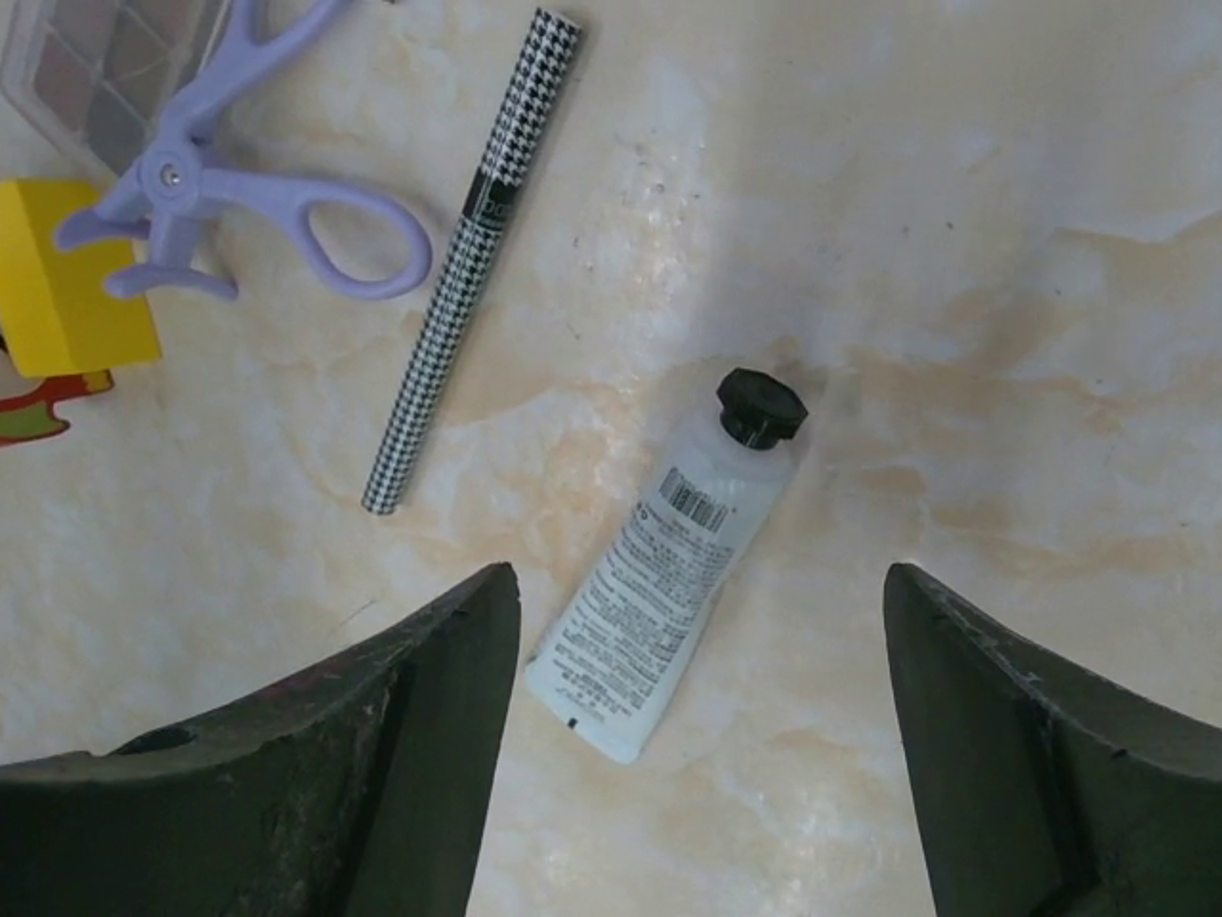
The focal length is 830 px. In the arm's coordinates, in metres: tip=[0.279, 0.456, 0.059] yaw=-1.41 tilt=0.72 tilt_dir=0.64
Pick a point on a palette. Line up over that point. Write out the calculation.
Palette: at (102, 56)
Spot straight below the gripper: (740, 544)
Gap right in the picture ≈ -0.180 m
Gap up in the picture ≈ 0.105 m
Picture right, in the arm's axes = (cos(yaw), sin(yaw)) = (cos(-1.41), sin(-1.41)) = (0.160, -0.987)
Picture up, in the arm's axes = (-sin(yaw), cos(yaw)) = (0.987, 0.160)
Move = gap right · picture right + gap up · picture up = -0.180 · (0.160, -0.987) + 0.105 · (0.987, 0.160) = (0.075, 0.194) m
Target = tip + move = (0.279, 0.456) + (0.075, 0.194) = (0.354, 0.650) m
Length of the move = √(0.075² + 0.194²) = 0.208 m
Already lined up (within 0.02 m)? 0.208 ≥ 0.02, so no
